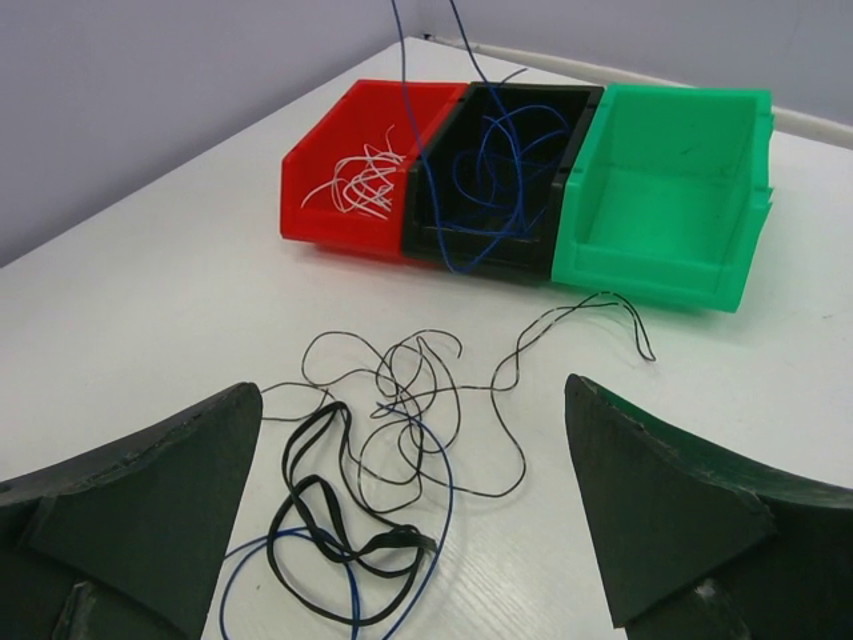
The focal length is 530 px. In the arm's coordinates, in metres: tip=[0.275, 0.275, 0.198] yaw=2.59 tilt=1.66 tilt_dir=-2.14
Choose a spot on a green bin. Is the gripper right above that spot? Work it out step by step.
Green bin: pixel (668, 194)
Going straight down, the gripper lands at: (480, 597)
Error right in the image ≈ 0.187 m
Error up in the image ≈ 0.302 m
Image right, in the arm's axes = (cos(yaw), sin(yaw)) = (cos(2.59), sin(2.59)) = (-0.852, 0.524)
Image up, in the arm's axes = (-sin(yaw), cos(yaw)) = (-0.524, -0.852)
Move = error right * image right + error up * image up = 0.187 * (-0.852, 0.524) + 0.302 * (-0.524, -0.852) = (-0.318, -0.159) m
Goal = tip + move = (0.275, 0.275) + (-0.318, -0.159) = (-0.043, 0.116) m
Length of the move = sqrt((-0.318)^2 + (-0.159)^2) = 0.356 m
Lined up (within 0.02 m)? 0.356 >= 0.02, so no
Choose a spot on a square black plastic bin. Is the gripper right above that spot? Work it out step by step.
Square black plastic bin: pixel (525, 256)
Going straight down, the gripper lands at: (480, 597)
Error right in the image ≈ 0.055 m
Error up in the image ≈ 0.209 m
Image right, in the arm's axes = (cos(yaw), sin(yaw)) = (cos(2.59), sin(2.59)) = (-0.852, 0.524)
Image up, in the arm's axes = (-sin(yaw), cos(yaw)) = (-0.524, -0.852)
Move = error right * image right + error up * image up = 0.055 * (-0.852, 0.524) + 0.209 * (-0.524, -0.852) = (-0.156, -0.149) m
Goal = tip + move = (0.275, 0.275) + (-0.156, -0.149) = (0.119, 0.126) m
Length of the move = sqrt((-0.156)^2 + (-0.149)^2) = 0.216 m
Lined up (within 0.02 m)? 0.216 >= 0.02, so no
